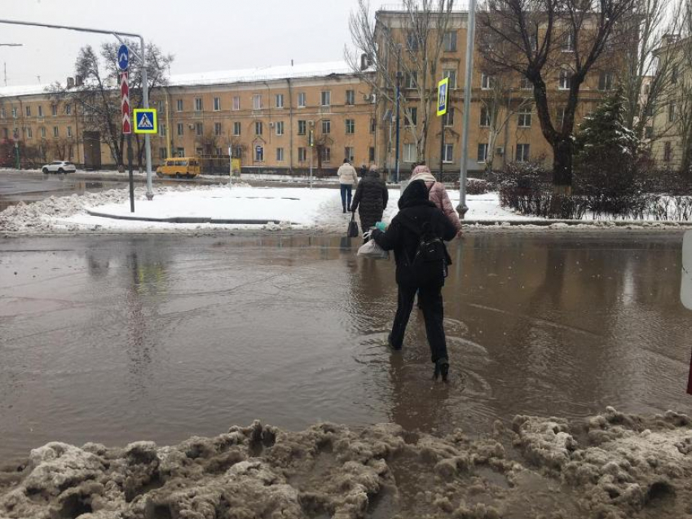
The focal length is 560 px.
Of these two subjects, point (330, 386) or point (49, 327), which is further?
point (49, 327)

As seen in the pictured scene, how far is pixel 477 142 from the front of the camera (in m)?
54.9

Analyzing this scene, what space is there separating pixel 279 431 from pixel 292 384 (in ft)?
3.00

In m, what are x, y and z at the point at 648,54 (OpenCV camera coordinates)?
(19.06, -12.95, 35.33)

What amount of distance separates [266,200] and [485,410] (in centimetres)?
1736

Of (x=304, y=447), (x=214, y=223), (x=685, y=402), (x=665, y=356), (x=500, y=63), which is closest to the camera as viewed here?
(x=304, y=447)

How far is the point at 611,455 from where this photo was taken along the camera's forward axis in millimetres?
3447

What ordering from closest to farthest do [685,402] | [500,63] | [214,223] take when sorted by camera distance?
[685,402] → [214,223] → [500,63]

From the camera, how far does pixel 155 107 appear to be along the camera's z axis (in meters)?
69.7

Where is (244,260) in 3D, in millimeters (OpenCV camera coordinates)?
(-1910, 15, 10499)

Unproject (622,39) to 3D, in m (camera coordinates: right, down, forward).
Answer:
(10.18, -8.11, 20.65)

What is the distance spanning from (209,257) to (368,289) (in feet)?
12.8

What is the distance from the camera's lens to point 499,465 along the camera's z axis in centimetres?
344

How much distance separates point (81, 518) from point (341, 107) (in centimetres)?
6151

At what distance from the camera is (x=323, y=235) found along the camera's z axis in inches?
567

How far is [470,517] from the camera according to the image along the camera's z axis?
293 cm

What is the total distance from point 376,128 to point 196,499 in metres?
56.8

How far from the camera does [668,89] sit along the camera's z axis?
37454 millimetres

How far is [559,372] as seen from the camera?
5.08 metres

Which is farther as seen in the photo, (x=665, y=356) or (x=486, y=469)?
(x=665, y=356)

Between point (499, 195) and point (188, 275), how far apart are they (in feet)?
49.7

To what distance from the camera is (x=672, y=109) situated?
128ft

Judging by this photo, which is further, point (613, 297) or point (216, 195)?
point (216, 195)
